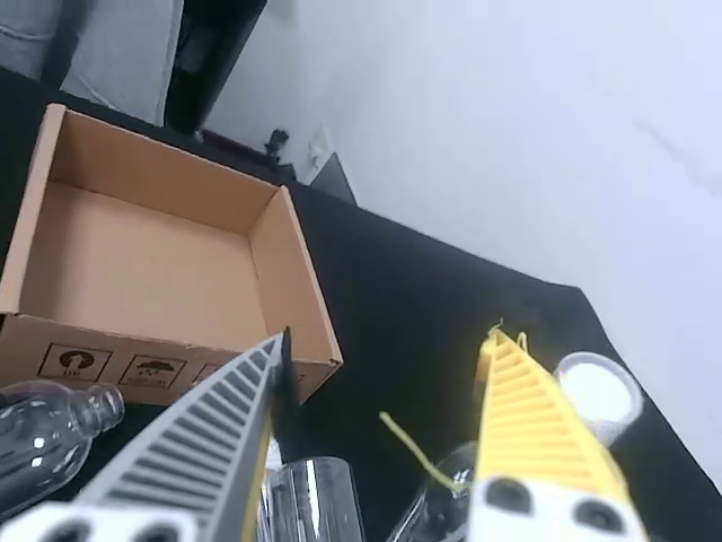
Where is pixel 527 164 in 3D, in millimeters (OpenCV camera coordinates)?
(288, -160, 826)

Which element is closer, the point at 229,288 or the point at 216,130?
the point at 229,288

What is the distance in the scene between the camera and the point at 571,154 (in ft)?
2.493

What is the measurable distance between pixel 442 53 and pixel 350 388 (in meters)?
0.920

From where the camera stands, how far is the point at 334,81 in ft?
4.861

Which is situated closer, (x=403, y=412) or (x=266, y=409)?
(x=266, y=409)

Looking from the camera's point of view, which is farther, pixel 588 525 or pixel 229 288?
pixel 229 288

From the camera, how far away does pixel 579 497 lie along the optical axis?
0.084 metres

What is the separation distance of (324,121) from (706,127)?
105.1 centimetres

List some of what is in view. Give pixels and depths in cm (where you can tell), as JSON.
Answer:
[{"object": "cardboard box", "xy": [148, 260], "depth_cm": 33.3}, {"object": "topless bottle", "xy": [307, 497]}]

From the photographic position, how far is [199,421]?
0.310 feet

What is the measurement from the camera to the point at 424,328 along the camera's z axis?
0.470 meters

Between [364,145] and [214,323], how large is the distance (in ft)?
3.377

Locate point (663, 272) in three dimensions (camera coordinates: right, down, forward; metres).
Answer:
(0.382, 0.011, 0.623)

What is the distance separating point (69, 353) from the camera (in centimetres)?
20.8

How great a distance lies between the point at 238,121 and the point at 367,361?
151.9 cm

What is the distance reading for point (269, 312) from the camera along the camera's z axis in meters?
0.350

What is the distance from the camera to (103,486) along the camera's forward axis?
78mm
